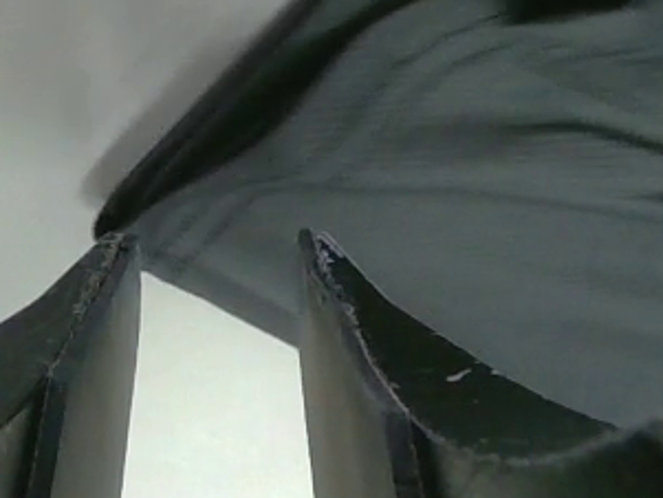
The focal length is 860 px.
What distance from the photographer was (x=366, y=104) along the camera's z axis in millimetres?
168

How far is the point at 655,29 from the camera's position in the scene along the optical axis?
17.5 cm

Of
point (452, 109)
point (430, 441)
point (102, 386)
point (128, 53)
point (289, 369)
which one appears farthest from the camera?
point (289, 369)

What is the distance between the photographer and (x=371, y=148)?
0.177 m

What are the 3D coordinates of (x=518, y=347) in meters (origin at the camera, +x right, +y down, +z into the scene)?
(0.046, 0.024, 0.230)

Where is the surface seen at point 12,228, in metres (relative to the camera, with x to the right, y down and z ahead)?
(-0.065, -0.004, 0.169)

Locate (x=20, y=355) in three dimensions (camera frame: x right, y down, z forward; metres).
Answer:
(-0.033, 0.012, 0.090)

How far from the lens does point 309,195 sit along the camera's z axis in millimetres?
182

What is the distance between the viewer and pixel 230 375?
0.217 m

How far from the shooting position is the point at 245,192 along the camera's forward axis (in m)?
0.177

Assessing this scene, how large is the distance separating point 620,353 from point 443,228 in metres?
0.074

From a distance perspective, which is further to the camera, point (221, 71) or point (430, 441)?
point (221, 71)

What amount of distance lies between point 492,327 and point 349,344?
129mm

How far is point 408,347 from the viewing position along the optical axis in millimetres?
100

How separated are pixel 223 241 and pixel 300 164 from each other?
25 millimetres

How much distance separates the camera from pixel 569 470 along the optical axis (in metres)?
0.043

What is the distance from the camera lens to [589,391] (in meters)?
0.248

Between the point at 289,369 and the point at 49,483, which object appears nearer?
the point at 49,483

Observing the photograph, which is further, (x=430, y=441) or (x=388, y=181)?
(x=388, y=181)

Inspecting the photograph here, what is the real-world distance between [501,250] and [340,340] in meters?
0.112

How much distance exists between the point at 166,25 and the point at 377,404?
9.2 cm

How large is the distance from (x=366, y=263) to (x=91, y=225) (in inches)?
2.46

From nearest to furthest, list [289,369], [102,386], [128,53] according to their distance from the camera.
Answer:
[102,386] → [128,53] → [289,369]
